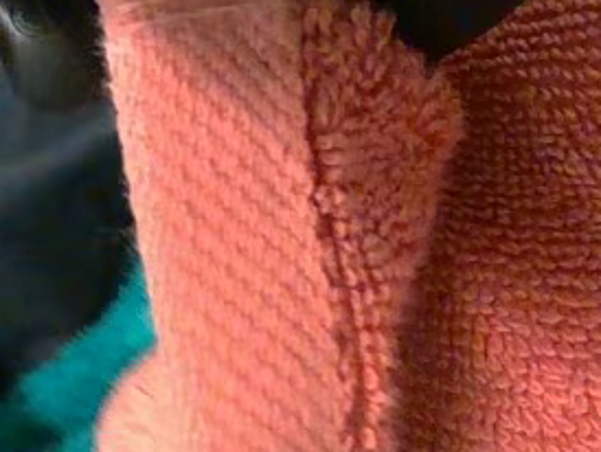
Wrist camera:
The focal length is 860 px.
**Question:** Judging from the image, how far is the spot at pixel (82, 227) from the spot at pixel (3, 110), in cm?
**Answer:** ~5 centimeters

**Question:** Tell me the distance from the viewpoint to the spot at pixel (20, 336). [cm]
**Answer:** ~23 centimeters

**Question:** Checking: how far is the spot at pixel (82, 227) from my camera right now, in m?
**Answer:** ~0.24 meters

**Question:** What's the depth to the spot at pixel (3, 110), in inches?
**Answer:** ~10 inches

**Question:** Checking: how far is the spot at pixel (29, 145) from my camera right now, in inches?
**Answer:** ~10 inches

